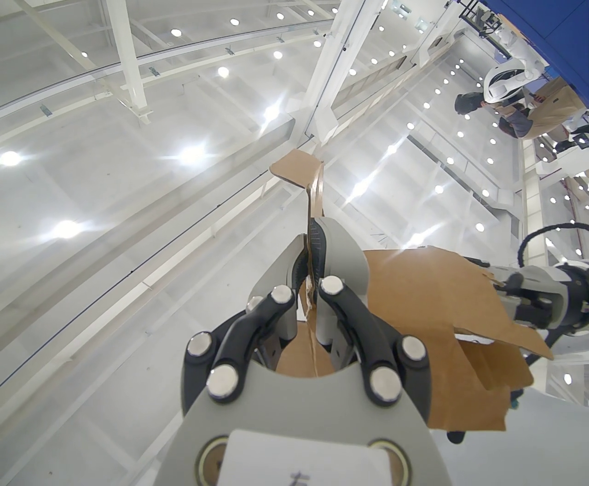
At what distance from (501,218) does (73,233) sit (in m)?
8.944

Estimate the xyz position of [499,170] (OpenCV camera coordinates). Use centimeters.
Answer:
(519.5, -162.8, 588.2)

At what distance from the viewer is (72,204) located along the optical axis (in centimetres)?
323.0

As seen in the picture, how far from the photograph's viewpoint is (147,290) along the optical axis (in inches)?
144.63

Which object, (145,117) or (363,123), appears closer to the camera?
(145,117)

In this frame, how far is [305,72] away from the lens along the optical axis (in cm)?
586.8

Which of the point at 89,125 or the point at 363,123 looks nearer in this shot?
the point at 89,125

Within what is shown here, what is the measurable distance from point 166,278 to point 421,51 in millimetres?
8957

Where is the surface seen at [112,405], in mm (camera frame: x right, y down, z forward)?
(-3180, 2849, 3145)

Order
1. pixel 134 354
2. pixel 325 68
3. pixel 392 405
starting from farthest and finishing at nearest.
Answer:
pixel 325 68 > pixel 134 354 > pixel 392 405

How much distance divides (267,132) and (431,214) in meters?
4.386

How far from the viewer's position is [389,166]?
5.640 m

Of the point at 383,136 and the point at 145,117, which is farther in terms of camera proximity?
the point at 383,136

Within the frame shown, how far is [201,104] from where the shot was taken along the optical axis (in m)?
4.626

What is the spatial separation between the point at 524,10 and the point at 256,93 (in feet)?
18.508

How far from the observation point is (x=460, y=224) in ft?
17.290

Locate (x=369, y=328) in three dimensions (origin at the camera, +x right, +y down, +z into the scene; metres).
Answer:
(0.021, 0.032, 0.072)

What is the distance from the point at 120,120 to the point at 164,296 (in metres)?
3.335

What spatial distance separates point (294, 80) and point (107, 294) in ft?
20.639

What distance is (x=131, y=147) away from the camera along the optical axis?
12.524 feet

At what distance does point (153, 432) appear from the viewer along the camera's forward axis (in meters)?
3.225

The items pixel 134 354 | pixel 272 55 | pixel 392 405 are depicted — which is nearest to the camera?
pixel 392 405

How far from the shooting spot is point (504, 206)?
5.448 metres
